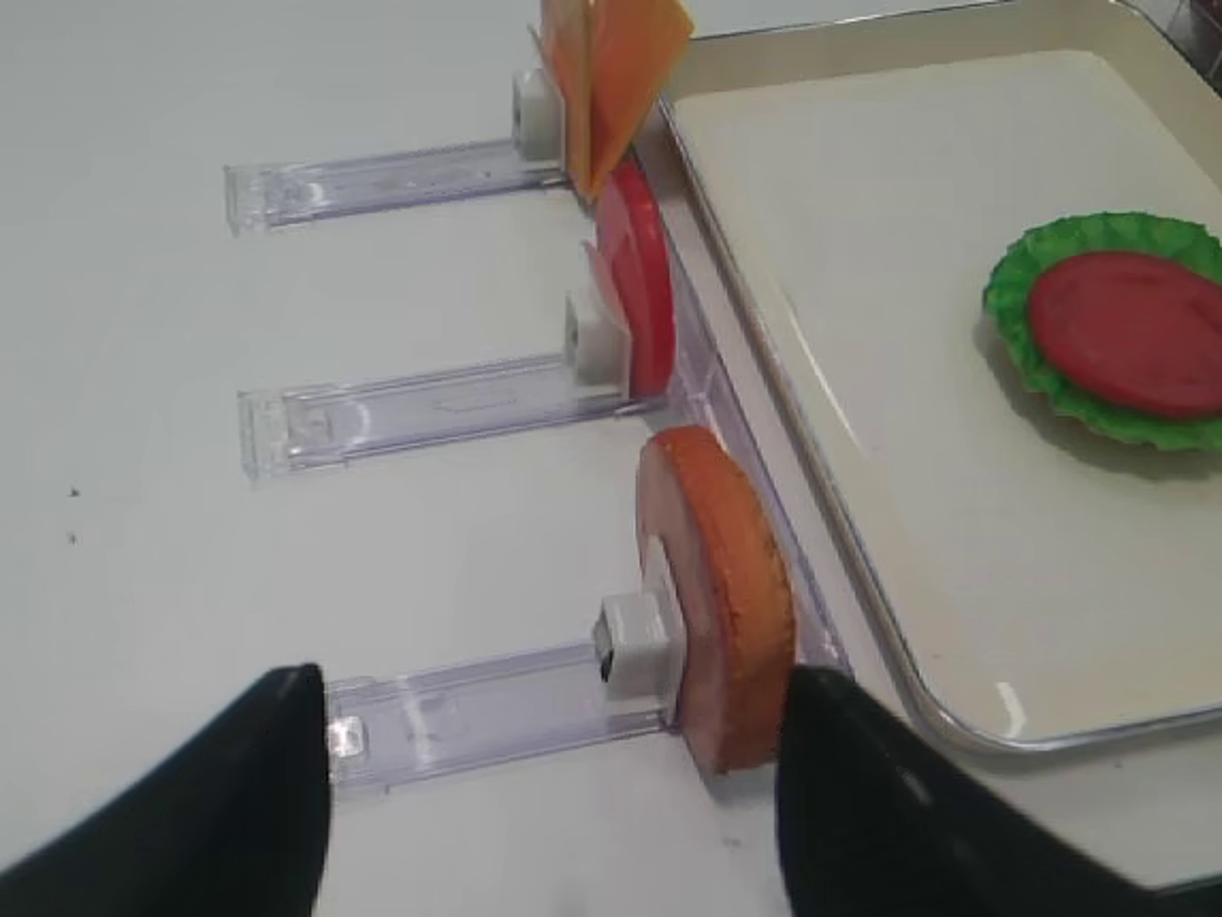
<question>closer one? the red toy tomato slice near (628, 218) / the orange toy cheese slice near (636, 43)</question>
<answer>red toy tomato slice</answer>
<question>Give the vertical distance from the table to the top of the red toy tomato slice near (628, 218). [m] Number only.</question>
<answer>0.080</answer>
